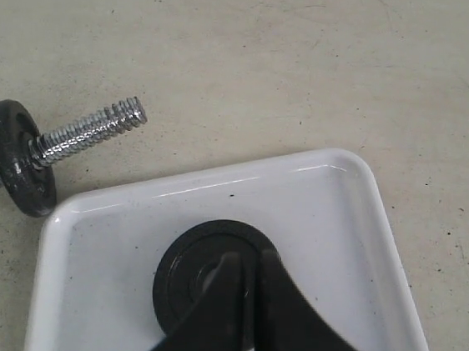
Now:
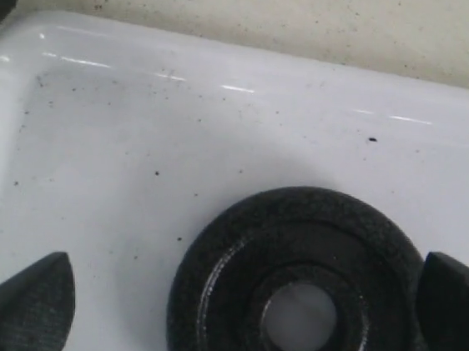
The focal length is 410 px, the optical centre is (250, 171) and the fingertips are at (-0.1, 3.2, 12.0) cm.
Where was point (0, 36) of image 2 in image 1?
[53, 213]
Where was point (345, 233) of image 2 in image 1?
[225, 234]
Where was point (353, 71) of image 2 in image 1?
[212, 169]
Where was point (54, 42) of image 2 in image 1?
[77, 207]
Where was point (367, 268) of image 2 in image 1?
[240, 245]
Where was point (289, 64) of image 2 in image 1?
[183, 177]
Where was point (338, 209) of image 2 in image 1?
[218, 225]
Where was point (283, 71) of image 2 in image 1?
[181, 181]
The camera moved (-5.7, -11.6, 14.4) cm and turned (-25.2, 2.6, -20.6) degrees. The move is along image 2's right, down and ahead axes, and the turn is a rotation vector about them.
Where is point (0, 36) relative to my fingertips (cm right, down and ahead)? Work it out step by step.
Same point in image 1: (53, 213)
Lens distortion: small
Without the rotation = (53, 213) rotated by (25.2, -2.6, 20.6) degrees = (42, -58)
Parallax in y = -58 - 36 = -94 px
Pixels from centre = -58 - 171 = -229 px
Depth = (focal length * move down - pixels from centre * move ahead) / parallax = (410 * (-11.6) - (-229) * 14.4) / (-94) = (-4756 - (-3297.6)) / (-94) = -1458.4 / (-94) = 15.5 cm
Right of the camera = (x - centre x) * depth / focal length = (0 - 250) * 15.5 / 410 = -9.5 cm
Down from the camera = (y - centre y) * depth / focal length = (36 - 171) * 15.5 / 410 = -5.1 cm
From the fingertips = (right, down, depth) - fingertips = (-9.5, -5.1, 15.5) - (-0.1, 3.2, 12.0) = (-9.4, -8.3, 3.5) cm
Between the fingers? no
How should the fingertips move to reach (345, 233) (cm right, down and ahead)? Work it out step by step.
Same point in image 1: (225, 234)
Lens distortion: small
Without the rotation = (225, 234) rotated by (25.2, -2.6, 20.6) degrees = (217, 37)
Parallax in y = 37 - 233 = -196 px
Pixels from centre = 37 - 171 = -134 px
Depth = (focal length * move down - pixels from centre * move ahead) / parallax = (410 * (-11.6) - (-134) * 14.4) / (-196) = (-4756 - (-1929.6)) / (-196) = -2826.4 / (-196) = 14.4 cm
Right of the camera = (x - centre x) * depth / focal length = (345 - 250) * 14.4 / 410 = 3.3 cm
Down from the camera = (y - centre y) * depth / focal length = (233 - 171) * 14.4 / 410 = 2.2 cm
From the fingertips = (right, down, depth) - fingertips = (3.3, 2.2, 14.4) - (-0.1, 3.2, 12.0) = (3.4, -1.0, 2.4) cm
Between the fingers? no
